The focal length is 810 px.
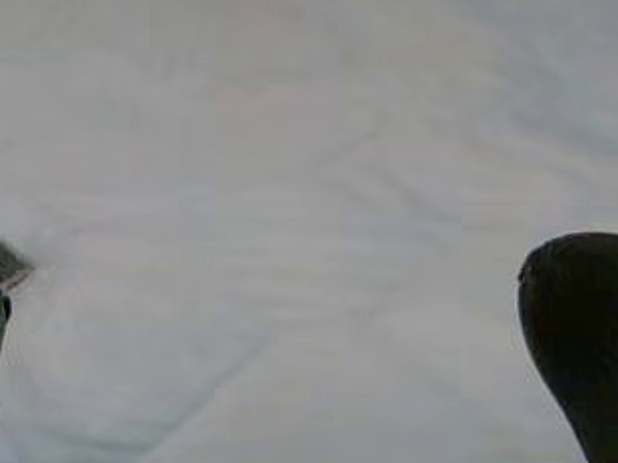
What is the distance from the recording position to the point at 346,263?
37.8 cm

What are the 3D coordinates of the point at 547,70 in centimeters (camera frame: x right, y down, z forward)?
(17.3, -11.8, 61.9)

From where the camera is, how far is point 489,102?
55.7 centimetres

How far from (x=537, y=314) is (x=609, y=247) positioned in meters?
0.014

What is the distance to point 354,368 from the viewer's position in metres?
0.327

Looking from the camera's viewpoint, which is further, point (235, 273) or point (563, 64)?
point (563, 64)

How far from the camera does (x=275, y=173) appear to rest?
44.4 centimetres

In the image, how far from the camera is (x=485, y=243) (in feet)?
1.331

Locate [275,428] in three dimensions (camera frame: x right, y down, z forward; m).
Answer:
(-0.013, 0.075, 0.305)

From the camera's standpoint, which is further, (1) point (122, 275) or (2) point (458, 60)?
(2) point (458, 60)

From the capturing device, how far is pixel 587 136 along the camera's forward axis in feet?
1.720

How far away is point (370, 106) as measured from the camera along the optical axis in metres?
0.533

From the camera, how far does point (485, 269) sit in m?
0.387

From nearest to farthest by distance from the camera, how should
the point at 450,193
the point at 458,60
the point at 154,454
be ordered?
the point at 154,454 < the point at 450,193 < the point at 458,60

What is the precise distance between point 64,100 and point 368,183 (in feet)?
0.664

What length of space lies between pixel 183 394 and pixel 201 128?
21.5cm

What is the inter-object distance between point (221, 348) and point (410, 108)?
0.264 m

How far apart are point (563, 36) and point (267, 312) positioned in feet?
1.506

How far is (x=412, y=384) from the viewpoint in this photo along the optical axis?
325 millimetres

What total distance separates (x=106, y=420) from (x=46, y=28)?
0.399 meters

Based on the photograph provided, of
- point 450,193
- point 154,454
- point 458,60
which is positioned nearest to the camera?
point 154,454

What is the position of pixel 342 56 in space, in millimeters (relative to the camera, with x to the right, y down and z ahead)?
(23, -129, 605)
